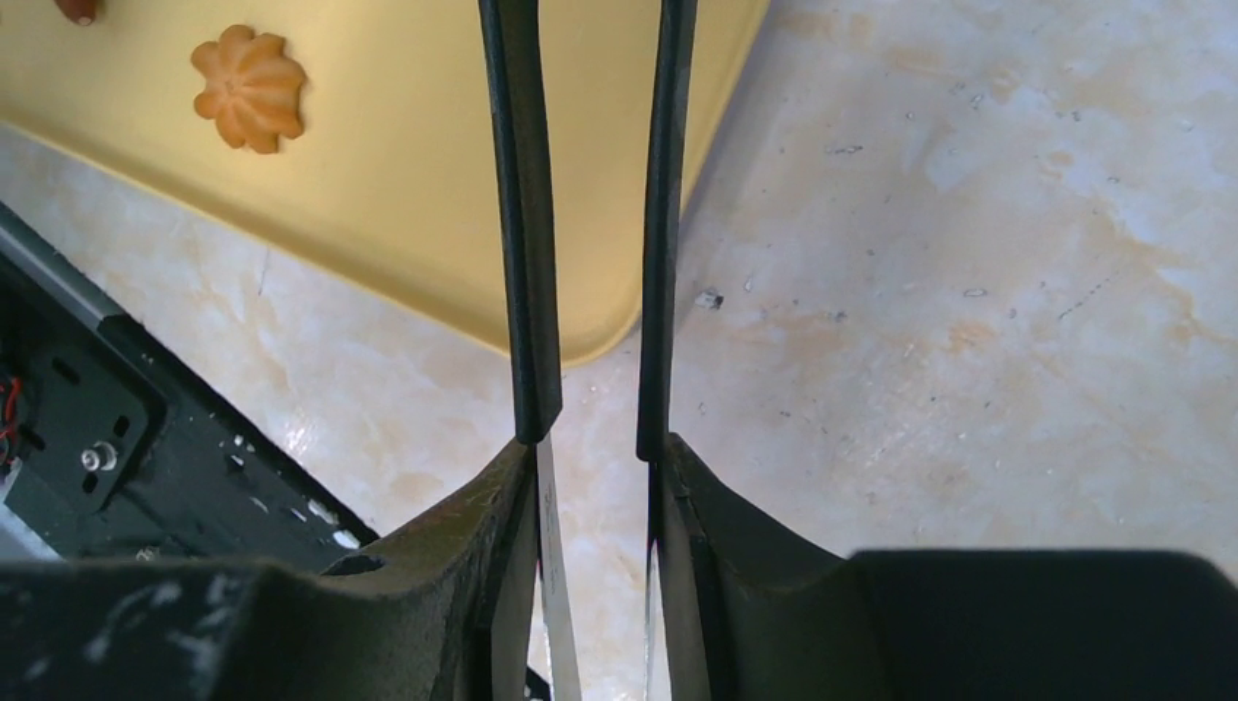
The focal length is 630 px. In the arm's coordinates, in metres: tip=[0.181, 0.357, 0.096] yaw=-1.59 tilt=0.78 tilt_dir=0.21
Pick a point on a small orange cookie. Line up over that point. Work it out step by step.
Small orange cookie: pixel (256, 79)
Where the gripper would land: (656, 385)
Error right in the image ≈ -0.139 m
Error up in the image ≈ 0.107 m
Image right, in the arm's axes = (cos(yaw), sin(yaw)) = (cos(-1.59), sin(-1.59)) = (-0.019, -1.000)
Image up, in the arm's axes = (-sin(yaw), cos(yaw)) = (1.000, -0.019)
Move = error right · image right + error up · image up = -0.139 · (-0.019, -1.000) + 0.107 · (1.000, -0.019) = (0.110, 0.137) m
Target = tip + move = (0.181, 0.357) + (0.110, 0.137) = (0.291, 0.494) m
Distance to move = √(0.110² + 0.137²) = 0.176 m
Lined up before the move (within 0.02 m)? 0.176 ≥ 0.02, so no
